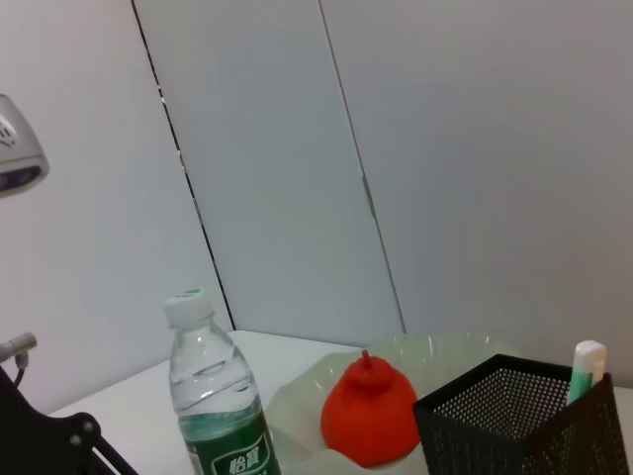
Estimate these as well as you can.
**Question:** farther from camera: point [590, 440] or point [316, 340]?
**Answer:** point [316, 340]

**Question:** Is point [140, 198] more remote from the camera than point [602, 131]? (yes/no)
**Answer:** yes

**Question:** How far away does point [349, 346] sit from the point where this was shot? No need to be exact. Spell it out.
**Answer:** seven hundred sixty-seven millimetres

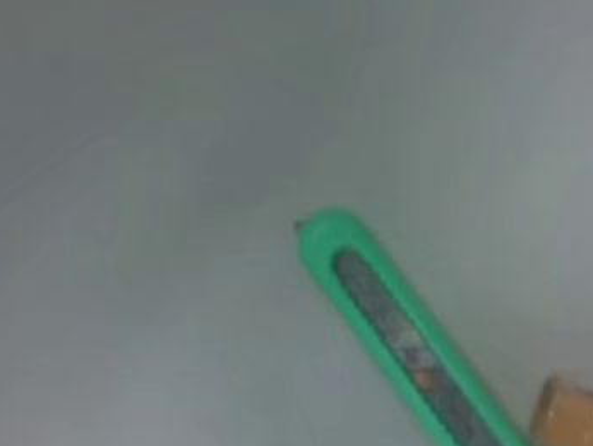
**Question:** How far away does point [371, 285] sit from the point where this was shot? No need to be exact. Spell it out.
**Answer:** two hundred twenty-two millimetres

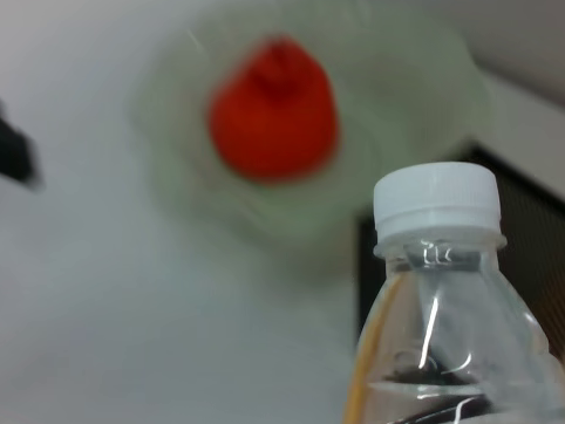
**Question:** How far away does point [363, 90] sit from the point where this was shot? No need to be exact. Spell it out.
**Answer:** five hundred millimetres

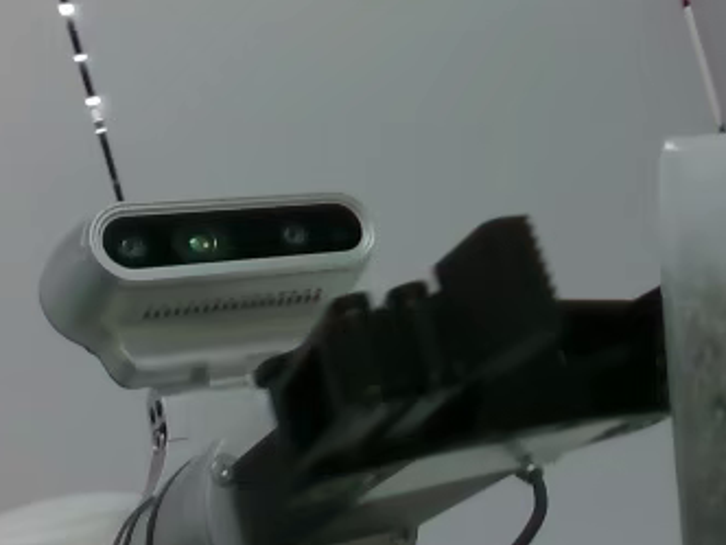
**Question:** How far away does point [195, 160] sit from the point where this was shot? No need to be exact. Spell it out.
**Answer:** eight hundred thirty-eight millimetres

